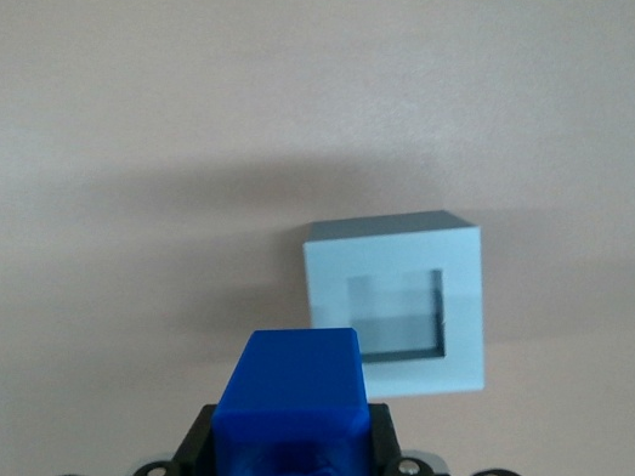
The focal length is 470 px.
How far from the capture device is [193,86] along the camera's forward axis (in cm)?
31.0

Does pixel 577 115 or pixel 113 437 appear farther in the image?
pixel 113 437

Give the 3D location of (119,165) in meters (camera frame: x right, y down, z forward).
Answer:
(-0.133, -0.049, 0.320)

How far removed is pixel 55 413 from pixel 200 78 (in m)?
0.269

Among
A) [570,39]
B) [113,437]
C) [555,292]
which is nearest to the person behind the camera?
[570,39]

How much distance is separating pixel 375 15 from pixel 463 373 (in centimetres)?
22.5

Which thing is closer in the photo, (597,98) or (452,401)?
(597,98)

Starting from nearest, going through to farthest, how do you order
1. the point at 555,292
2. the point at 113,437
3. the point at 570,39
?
the point at 570,39
the point at 555,292
the point at 113,437

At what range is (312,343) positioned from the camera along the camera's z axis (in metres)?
0.188

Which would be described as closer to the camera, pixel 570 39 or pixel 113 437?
pixel 570 39

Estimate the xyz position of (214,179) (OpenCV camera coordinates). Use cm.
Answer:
(-6.9, -3.9, 31.8)

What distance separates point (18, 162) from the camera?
0.322 metres

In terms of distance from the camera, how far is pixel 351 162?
31.3 cm

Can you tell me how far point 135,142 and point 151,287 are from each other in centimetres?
10.0

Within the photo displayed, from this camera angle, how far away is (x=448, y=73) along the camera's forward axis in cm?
30.3

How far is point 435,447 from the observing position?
342 millimetres

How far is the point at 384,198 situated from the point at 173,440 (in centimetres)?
23.9

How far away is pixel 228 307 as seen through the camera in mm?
331

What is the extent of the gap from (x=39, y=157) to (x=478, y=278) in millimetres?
294

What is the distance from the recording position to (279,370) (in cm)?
16.1

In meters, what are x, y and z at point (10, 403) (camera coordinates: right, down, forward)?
(-0.231, 0.125, 0.349)

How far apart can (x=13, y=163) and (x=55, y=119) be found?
43mm

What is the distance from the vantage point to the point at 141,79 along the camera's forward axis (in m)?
0.311
